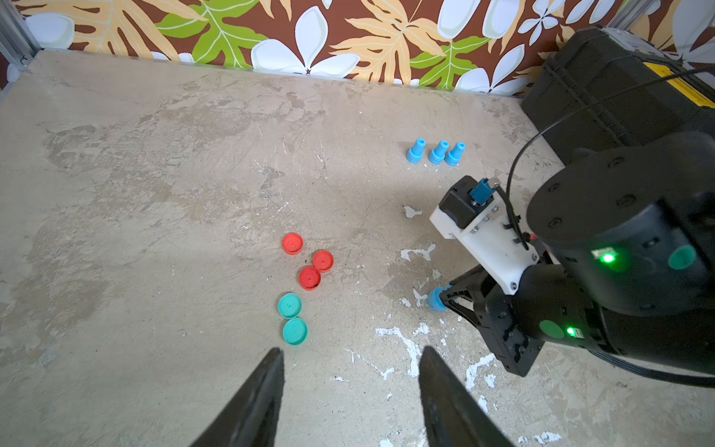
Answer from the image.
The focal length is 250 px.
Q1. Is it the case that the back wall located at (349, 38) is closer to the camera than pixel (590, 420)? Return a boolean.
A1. False

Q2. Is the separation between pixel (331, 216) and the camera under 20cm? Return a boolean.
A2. False

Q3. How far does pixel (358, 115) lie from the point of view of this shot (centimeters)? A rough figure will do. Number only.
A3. 49

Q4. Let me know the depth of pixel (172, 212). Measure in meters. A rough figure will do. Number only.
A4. 0.31

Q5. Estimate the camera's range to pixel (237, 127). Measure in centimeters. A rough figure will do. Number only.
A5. 41

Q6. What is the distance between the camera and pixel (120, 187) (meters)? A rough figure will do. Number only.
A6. 0.32

